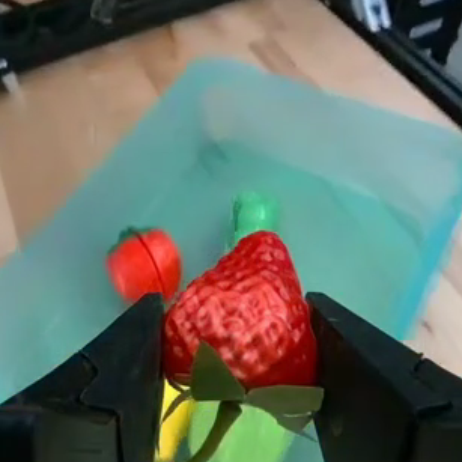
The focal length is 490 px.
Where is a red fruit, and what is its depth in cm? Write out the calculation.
Pixel: (241, 310)
Edge pixels: (166, 317), (307, 306)
Size in pixels = sqrt((307 - 166)^2 + (317 - 306)^2) = 141 px
Actual size ≈ 2.7 cm
Depth = focal length * actual size / size in pixels = 490 * 2.7 / 141 = 9.4 cm
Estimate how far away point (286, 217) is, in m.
0.326
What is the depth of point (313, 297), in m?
0.103
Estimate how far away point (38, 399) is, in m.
0.060
